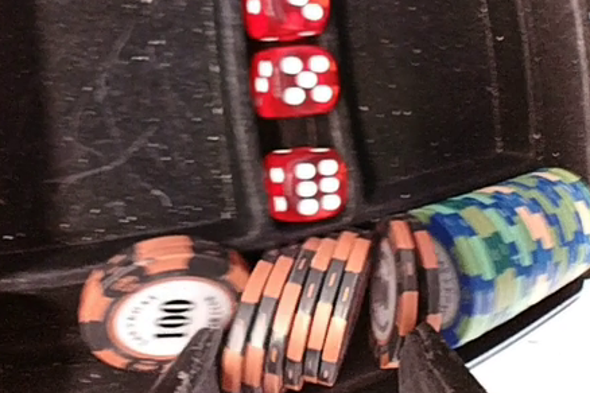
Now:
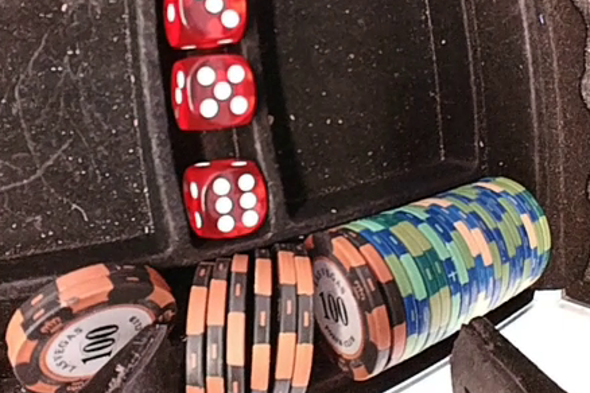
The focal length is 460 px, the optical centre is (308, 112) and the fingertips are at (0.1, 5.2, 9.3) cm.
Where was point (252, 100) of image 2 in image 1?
[336, 89]
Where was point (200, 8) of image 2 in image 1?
[284, 1]
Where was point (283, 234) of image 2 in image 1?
[360, 218]
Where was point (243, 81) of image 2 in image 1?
[327, 71]
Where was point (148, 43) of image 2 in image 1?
[236, 34]
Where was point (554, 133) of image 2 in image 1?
out of view
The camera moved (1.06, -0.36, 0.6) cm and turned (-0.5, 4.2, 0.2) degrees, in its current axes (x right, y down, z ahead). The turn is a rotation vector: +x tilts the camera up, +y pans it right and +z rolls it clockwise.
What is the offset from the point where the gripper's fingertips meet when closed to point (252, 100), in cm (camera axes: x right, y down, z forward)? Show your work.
In image 1: (336, 89)
Lens distortion: small
Corrected for the turn = (336, 89) rotated by (0.5, -4.2, -0.2) degrees = (302, 85)
Disparity in x = 302 - 252 = 50 px
Pixels from centre = 302 - 308 = -6 px
Depth = (focal length × move right - pixels from centre × move ahead) / disparity = (460 × 1.06 - (-6) × 0.6) / 50 = (487.6 - (-3.6)) / 50 = 491.2 / 50 = 9.8 cm
Right of the camera = (x - centre x) × depth / focal length = (252 - 308) × 9.8 / 460 = -1.2 cm
Down from the camera = (y - centre y) × depth / focal length = (100 - 112) × 9.8 / 460 = -0.3 cm
Offset = (right, down, depth) - fingertips = (-1.2, -0.3, 9.8) - (0.1, 5.2, 9.3) = (-1.3, -5.5, 0.5) cm
Between the fingers? no
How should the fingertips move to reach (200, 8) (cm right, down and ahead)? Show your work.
In image 1: (284, 1)
Lens distortion: small
Corrected for the turn = (284, 1) rotated by (0.5, -4.2, -0.2) degrees = (250, -4)
Disparity in x = 250 - 200 = 50 px
Pixels from centre = 250 - 308 = -58 px
Depth = (focal length × move right - pixels from centre × move ahead) / disparity = (460 × 1.06 - (-58) × 0.6) / 50 = (487.6 - (-34.8)) / 50 = 522.4 / 50 = 10.4 cm
Right of the camera ≈ -2.6 cm
Down from the camera ≈ -2.5 cm
Offset = (right, down, depth) - fingertips = (-2.6, -2.5, 10.4) - (0.1, 5.2, 9.3) = (-2.7, -7.7, 1.1) cm
Between the fingers? no
